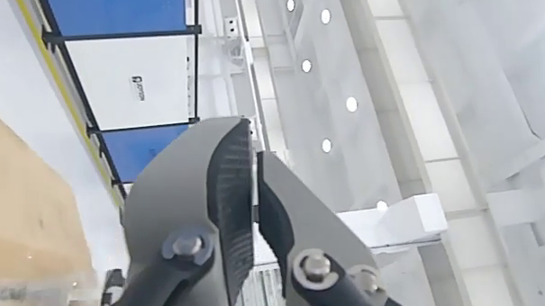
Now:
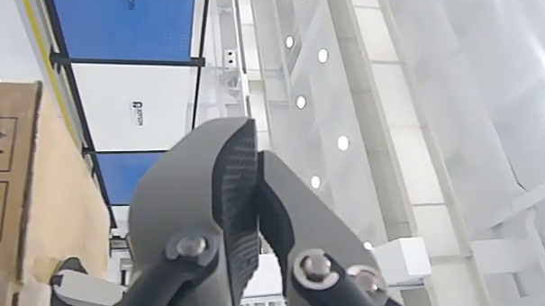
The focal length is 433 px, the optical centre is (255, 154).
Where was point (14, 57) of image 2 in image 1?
[2, 39]
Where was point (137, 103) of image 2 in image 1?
[136, 78]
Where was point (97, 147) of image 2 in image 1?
[102, 126]
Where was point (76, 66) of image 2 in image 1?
[70, 44]
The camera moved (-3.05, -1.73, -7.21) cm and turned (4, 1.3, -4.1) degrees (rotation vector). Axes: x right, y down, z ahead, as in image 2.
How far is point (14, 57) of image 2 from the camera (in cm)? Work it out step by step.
Same point in image 1: (2, 39)
Lens distortion: too large to triangulate
Depth by eye ≈ 240.7 cm
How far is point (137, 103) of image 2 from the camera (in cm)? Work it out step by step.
Same point in image 1: (136, 78)
Lens distortion: small
Corrected for the turn = (136, 78) rotated by (-4, -1.3, 4.1) degrees = (131, 100)
Disparity in x = 131 - 137 = -6 px, too small to triangulate
Depth by eye ≈ 362.7 cm
